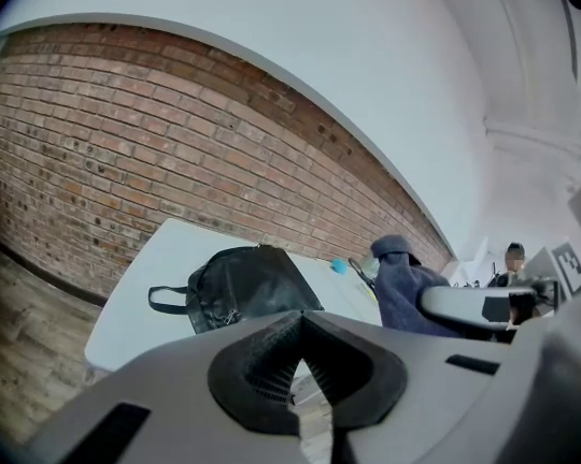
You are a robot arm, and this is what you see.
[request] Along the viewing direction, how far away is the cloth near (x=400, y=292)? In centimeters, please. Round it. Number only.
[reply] 12
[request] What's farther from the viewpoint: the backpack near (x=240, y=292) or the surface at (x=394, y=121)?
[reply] surface at (x=394, y=121)
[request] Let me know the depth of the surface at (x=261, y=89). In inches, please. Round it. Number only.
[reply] 21
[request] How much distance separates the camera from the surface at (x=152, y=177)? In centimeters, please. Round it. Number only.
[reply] 53
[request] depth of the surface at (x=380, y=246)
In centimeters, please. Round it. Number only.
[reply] 16
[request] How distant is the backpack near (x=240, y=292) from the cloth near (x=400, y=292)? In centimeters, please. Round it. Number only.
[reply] 32
